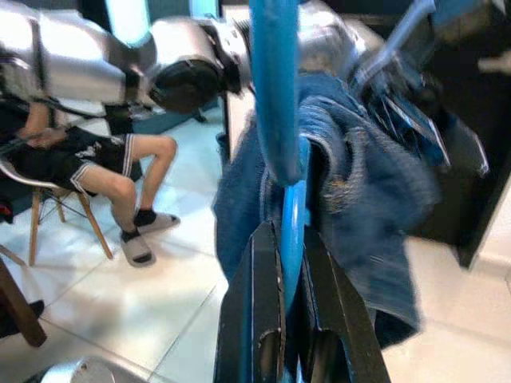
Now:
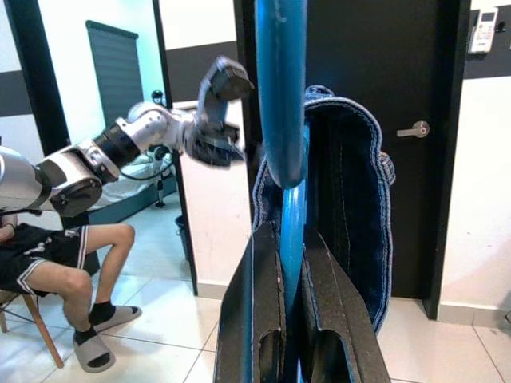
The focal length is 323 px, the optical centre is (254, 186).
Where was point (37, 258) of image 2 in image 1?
[86, 160]
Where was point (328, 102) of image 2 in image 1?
moved
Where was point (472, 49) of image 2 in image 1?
out of view
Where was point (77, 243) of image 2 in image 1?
[122, 151]
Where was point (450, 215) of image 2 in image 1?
out of view
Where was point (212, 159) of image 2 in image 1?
moved
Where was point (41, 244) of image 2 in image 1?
[90, 148]
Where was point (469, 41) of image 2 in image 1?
out of view
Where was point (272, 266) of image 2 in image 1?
on the gripper
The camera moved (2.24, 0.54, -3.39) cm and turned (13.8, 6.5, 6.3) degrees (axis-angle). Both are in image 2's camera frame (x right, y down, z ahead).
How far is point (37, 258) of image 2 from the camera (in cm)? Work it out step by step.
Match in image 1: (86, 160)
Lens distortion: small
With the camera's turn undone = (86, 160) rotated by (-13.8, -6.5, -6.3) degrees = (35, 262)
Parallax in y = 262 − 258 = 4 px, too small to triangulate
Depth ≈ 111.1 cm
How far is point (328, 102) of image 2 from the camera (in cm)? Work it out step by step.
Match in image 1: it moved, so can't triangulate
Depth ≈ 12.6 cm
